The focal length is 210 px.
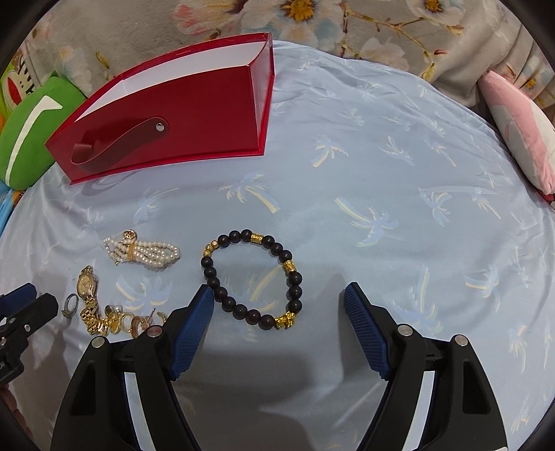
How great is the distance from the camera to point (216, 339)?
0.107 m

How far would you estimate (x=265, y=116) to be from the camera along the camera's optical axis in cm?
23.0

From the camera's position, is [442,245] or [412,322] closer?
[412,322]

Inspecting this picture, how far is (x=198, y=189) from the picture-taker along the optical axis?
0.177m

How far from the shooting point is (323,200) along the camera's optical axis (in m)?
0.164

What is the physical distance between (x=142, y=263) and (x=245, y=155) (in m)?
0.137

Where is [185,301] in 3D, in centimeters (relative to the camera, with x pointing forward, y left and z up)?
(12.0, 5.8, -4.2)

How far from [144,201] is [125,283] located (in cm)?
8.4

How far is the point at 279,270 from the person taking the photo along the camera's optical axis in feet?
0.430

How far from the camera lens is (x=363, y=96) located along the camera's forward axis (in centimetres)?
29.1

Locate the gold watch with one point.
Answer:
(86,284)

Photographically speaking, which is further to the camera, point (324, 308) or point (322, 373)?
point (324, 308)

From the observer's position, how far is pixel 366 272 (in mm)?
128

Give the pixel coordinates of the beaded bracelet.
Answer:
(253, 277)

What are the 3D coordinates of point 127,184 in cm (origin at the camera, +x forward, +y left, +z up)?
(19.2, 16.9, 5.5)

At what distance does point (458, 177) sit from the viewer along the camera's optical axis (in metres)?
0.186

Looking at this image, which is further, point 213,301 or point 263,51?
point 263,51

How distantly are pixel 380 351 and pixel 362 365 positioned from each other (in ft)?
0.135

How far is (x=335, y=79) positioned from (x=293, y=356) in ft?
1.302
